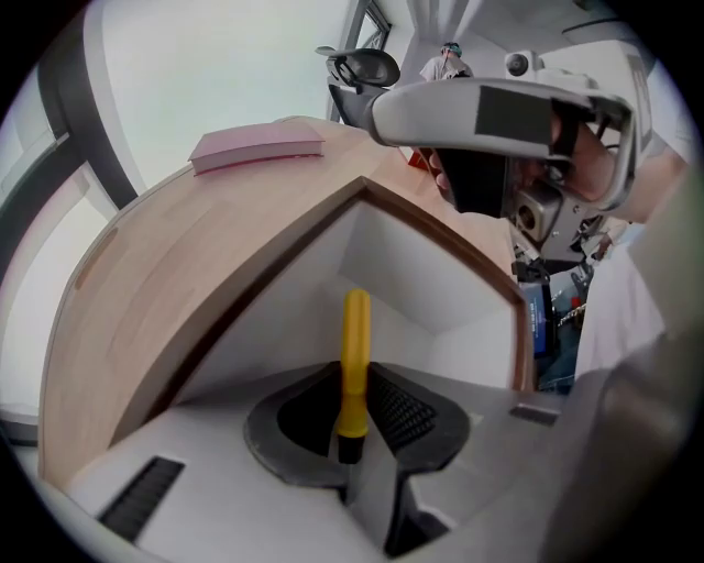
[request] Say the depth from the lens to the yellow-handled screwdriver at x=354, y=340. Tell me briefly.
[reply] Close to 10.2 centimeters.
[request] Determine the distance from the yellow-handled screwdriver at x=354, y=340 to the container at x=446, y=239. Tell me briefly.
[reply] ~8.0 centimeters
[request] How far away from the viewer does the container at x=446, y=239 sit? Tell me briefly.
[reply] 8.0 centimeters, roughly.
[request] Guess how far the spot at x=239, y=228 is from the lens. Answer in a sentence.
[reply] I'd estimate 16.1 centimeters.
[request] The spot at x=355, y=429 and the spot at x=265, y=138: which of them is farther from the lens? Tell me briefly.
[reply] The spot at x=265, y=138, I'd say.
